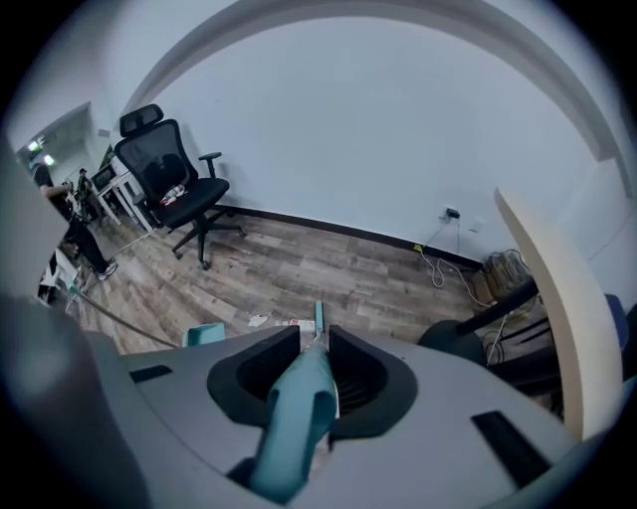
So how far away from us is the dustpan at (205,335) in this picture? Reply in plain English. The range from the camera to the dustpan at (205,335) is 26.3 inches.
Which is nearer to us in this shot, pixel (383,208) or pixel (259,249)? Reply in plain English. Between pixel (259,249) and pixel (383,208), the nearer to the camera turns out to be pixel (383,208).
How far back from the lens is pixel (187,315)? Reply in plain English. The distance between the lens and pixel (187,315) is 29.2 inches.
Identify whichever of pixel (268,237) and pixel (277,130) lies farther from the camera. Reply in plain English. Of pixel (268,237) and pixel (277,130), the one sitting further away is pixel (268,237).
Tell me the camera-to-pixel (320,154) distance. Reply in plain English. Pixel (320,154) lies at roughly 30.7 inches from the camera.
